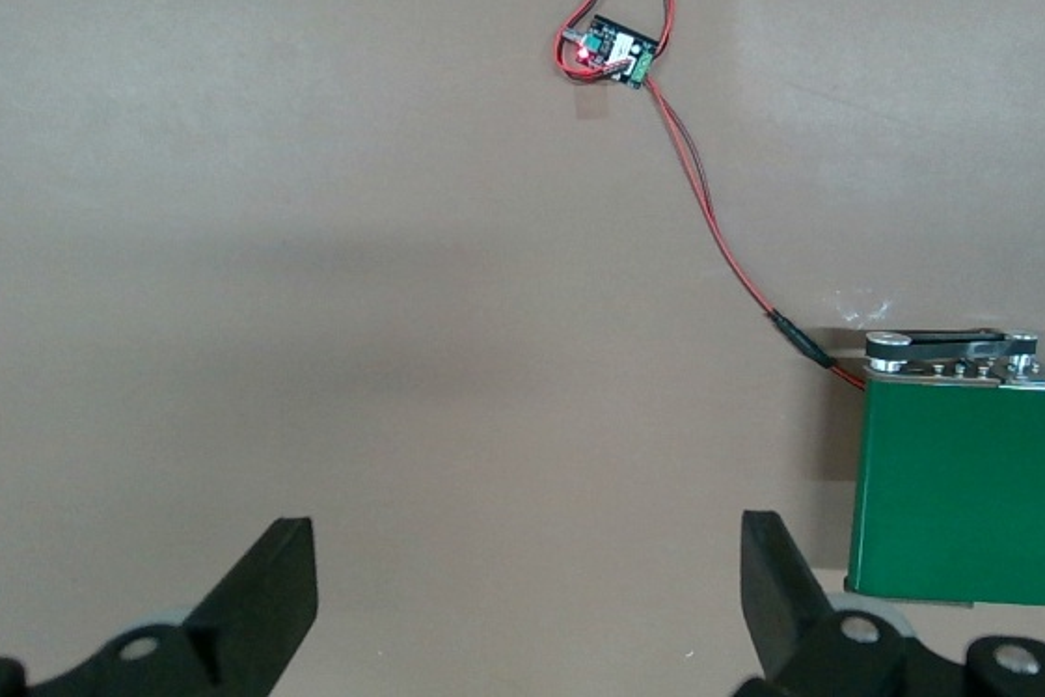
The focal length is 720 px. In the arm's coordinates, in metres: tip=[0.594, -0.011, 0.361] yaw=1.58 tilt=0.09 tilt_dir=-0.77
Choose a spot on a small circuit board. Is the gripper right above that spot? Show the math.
Small circuit board: pixel (606, 43)
Going straight down, the gripper lands at: (594, 267)
Gap right in the picture ≈ 0.011 m
Gap up in the picture ≈ 0.158 m
Picture right, in the arm's axes = (cos(yaw), sin(yaw)) = (cos(1.58), sin(1.58)) = (-0.009, 1.000)
Picture up, in the arm's axes = (-sin(yaw), cos(yaw)) = (-1.000, -0.009)
Move = gap right × picture right + gap up × picture up = 0.011 × (-0.009, 1.000) + 0.158 × (-1.000, -0.009) = (-0.158, 0.010) m
Target = tip + move = (0.594, -0.011) + (-0.158, 0.010) = (0.436, -0.001) m
Length of the move = √((-0.158)² + 0.010²) = 0.158 m
Lined up (within 0.02 m)? 0.158 ≥ 0.02, so no
